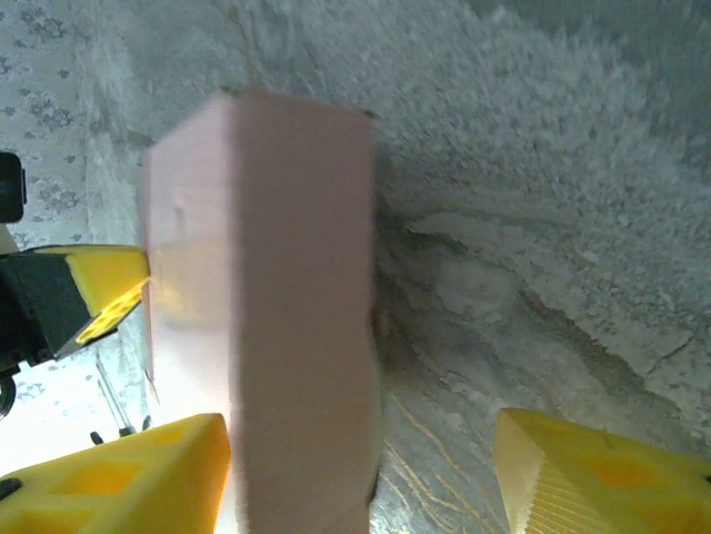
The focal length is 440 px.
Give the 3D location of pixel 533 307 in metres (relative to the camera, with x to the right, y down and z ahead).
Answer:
(0.040, 0.009, 0.099)

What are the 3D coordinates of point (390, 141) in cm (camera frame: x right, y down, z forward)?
(1.0, -3.7, 12.9)

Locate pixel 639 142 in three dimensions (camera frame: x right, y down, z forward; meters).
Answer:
(0.052, -0.023, 0.079)

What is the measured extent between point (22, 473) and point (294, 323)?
5.8 centimetres

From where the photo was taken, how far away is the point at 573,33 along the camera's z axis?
3.38 inches

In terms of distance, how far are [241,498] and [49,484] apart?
4.6 centimetres

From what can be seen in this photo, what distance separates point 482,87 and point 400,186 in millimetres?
36

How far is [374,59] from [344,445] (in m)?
0.113

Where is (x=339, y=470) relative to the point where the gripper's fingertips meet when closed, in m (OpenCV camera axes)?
(-0.006, 0.020, 0.026)

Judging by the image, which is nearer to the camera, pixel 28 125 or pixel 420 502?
pixel 420 502

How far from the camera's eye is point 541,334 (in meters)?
0.098

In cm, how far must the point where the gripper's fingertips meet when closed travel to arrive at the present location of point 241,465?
3.1

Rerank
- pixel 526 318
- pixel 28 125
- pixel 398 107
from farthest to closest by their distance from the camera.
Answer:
1. pixel 28 125
2. pixel 398 107
3. pixel 526 318

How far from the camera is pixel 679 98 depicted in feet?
0.241

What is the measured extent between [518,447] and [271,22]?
0.578 ft

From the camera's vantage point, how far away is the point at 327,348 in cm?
11.3

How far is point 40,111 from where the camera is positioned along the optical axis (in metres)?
0.594

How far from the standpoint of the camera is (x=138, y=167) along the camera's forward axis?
1.209ft

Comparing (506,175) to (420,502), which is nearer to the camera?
(506,175)

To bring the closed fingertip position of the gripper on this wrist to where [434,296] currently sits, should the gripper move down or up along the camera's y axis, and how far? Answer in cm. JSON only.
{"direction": "up", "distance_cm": 2.7}

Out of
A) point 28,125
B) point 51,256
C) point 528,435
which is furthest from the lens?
point 28,125

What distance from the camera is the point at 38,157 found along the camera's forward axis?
0.601 metres

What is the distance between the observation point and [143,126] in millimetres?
340

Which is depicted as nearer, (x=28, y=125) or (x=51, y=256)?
(x=51, y=256)

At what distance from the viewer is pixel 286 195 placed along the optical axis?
4.13 inches

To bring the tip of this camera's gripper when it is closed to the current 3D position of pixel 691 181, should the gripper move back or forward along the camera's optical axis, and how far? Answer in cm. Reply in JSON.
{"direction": "back", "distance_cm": 2.0}

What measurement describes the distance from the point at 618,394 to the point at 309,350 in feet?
0.226
